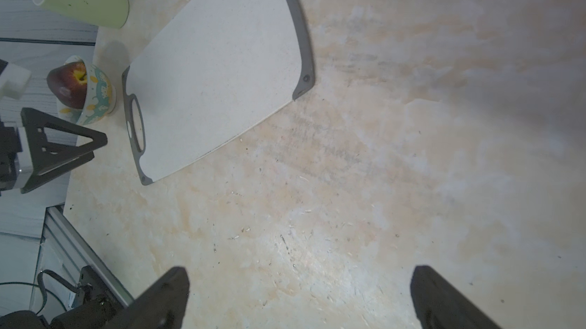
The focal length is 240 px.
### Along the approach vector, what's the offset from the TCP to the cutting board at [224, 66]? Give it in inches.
9.9in.

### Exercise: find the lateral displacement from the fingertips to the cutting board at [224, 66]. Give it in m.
Left 0.102m.

